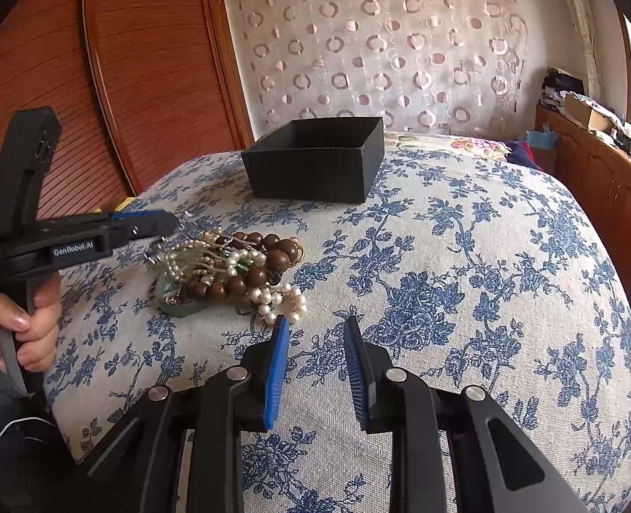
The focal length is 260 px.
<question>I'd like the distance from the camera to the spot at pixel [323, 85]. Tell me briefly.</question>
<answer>The spot at pixel [323, 85] lies at roughly 1803 millimetres from the camera.</answer>
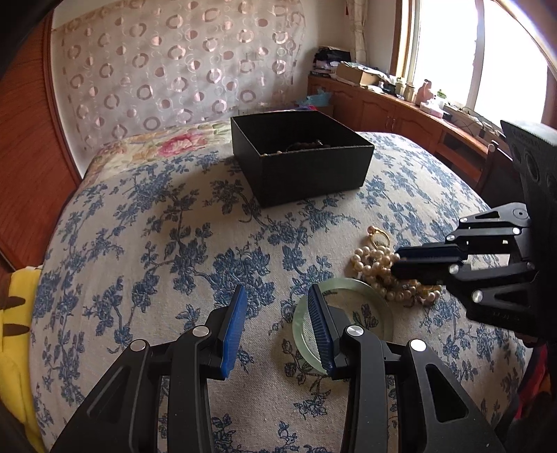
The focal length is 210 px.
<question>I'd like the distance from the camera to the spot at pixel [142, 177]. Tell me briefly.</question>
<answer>The spot at pixel [142, 177] lies at roughly 248 millimetres from the camera.</answer>
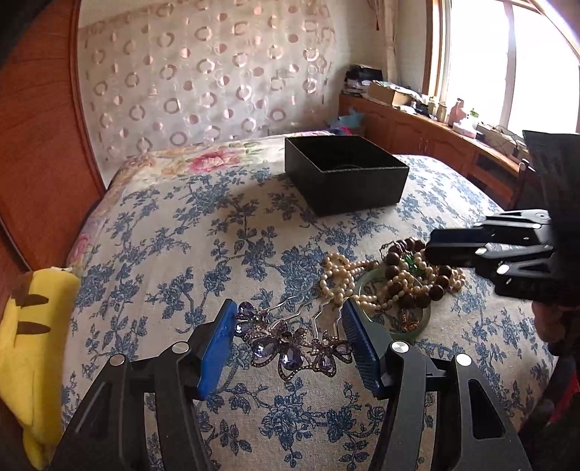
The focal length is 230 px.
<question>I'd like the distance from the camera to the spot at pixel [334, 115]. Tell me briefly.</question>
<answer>The spot at pixel [334, 115] lies at roughly 2092 millimetres from the camera.</answer>
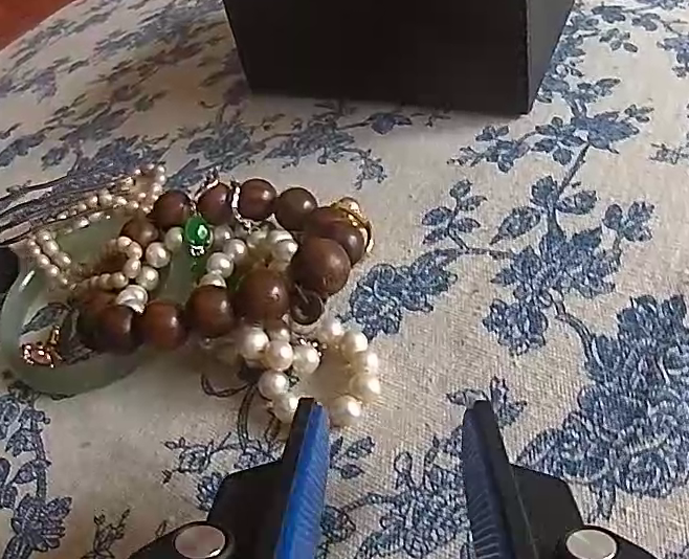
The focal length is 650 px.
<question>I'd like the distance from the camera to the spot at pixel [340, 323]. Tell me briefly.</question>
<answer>The spot at pixel [340, 323] lies at roughly 168 millimetres from the camera.</answer>
